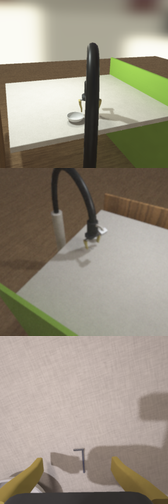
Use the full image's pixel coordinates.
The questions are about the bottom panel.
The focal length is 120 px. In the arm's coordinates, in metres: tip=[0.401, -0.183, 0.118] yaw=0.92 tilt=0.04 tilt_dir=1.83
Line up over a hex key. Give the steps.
Hex key: at (82, 457)
Spot straight below the gripper: (76, 456)
Error right in the picture ≈ 0.009 m
Error up in the picture ≈ -0.001 m
Picture right, in the arm's axes = (cos(yaw), sin(yaw)) = (cos(0.92), sin(0.92)) = (0.606, 0.796)
Picture up, in the arm's axes = (-sin(yaw), cos(yaw)) = (-0.796, 0.606)
Move = error right · picture right + error up · picture up = 0.009 · (0.606, 0.796) + (-0.001) · (-0.796, 0.606) = (0.006, 0.007) m
New position = tip + move = (0.401, -0.183) + (0.006, 0.007) = (0.407, -0.176) m
Distance to move = √(0.006² + 0.007²) = 0.009 m
Lined up before the move (within 0.02 m)? 0.009 < 0.02, so yes
